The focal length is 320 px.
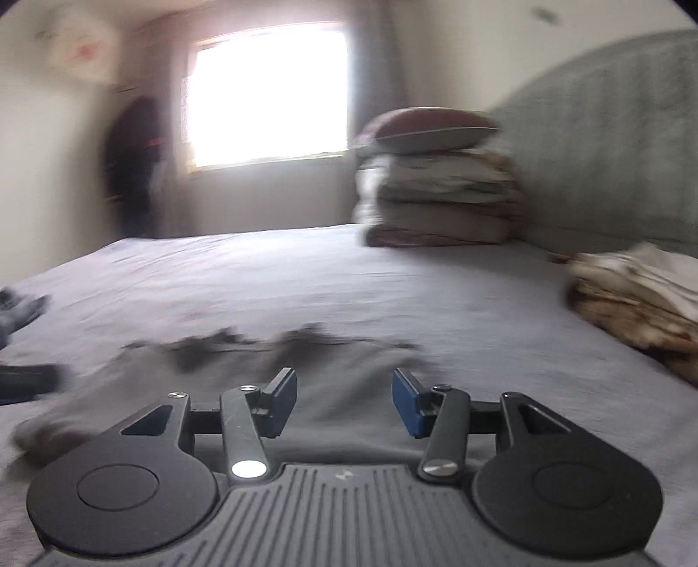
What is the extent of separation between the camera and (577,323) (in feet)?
1.190

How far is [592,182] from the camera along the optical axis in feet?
2.084

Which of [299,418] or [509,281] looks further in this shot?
[509,281]

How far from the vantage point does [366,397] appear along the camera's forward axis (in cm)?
26.1

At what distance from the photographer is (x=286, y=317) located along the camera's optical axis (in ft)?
1.511

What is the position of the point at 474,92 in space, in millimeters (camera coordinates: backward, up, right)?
(-1488, 1162, 750)

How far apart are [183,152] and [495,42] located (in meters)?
2.479

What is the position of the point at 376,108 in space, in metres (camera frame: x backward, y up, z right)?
(-2.295, 1.498, 0.259)

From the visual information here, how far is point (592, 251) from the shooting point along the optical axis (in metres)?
0.640

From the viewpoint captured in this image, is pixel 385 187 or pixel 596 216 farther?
pixel 385 187

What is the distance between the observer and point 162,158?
221.9 cm

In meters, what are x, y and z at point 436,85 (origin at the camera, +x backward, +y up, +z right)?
(-2.049, 1.617, 0.708)

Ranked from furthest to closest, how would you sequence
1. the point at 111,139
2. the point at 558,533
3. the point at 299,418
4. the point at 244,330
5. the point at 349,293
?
the point at 111,139 > the point at 349,293 > the point at 244,330 > the point at 299,418 > the point at 558,533

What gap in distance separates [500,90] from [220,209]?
2293 millimetres

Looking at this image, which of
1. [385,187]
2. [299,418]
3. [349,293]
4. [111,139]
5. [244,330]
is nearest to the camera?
[299,418]

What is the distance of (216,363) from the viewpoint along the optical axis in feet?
1.053

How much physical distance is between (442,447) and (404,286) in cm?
52.5

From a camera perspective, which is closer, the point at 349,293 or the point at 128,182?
the point at 349,293

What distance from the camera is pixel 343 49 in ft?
7.093

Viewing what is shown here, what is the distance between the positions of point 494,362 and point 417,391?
24.3 centimetres

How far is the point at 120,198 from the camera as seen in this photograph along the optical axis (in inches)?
81.71

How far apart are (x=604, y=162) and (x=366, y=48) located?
2.346 metres

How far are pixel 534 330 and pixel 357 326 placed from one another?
23.4 centimetres
